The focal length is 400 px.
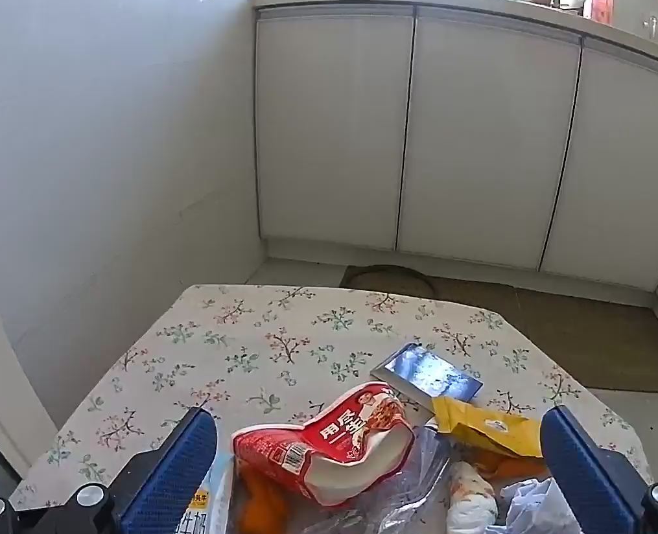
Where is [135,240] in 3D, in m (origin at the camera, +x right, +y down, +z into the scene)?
(-0.400, -0.061, 0.755)

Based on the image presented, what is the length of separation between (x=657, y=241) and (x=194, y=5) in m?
1.261

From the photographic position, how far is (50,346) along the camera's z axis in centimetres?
56.5

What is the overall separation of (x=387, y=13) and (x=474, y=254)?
64.7cm

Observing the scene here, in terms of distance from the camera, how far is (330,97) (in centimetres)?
93.4

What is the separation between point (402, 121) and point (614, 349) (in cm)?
78.6

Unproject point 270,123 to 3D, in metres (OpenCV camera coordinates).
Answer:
(-0.163, -0.385, 1.021)

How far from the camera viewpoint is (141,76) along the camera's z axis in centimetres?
66.6

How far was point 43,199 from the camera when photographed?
1.724 feet

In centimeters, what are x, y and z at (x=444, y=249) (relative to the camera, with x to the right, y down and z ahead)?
(30.0, -4.9, 101.7)

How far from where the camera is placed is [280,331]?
19.76 inches

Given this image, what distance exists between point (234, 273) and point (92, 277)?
0.499 m

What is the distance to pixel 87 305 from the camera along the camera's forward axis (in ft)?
2.127

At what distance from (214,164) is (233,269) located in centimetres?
30.4

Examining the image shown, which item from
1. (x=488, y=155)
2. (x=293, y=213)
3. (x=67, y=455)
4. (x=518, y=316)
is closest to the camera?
(x=67, y=455)

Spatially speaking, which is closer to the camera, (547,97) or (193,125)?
(547,97)

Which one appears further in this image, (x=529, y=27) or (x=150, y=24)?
(x=529, y=27)

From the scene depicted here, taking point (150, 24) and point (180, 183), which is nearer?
point (150, 24)

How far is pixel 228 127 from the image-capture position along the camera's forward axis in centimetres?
98.6

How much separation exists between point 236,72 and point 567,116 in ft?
2.703

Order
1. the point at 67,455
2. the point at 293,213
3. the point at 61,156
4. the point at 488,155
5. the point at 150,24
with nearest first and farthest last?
the point at 67,455, the point at 61,156, the point at 150,24, the point at 488,155, the point at 293,213

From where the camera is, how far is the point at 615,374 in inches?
29.08

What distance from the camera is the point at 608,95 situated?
68.6 centimetres
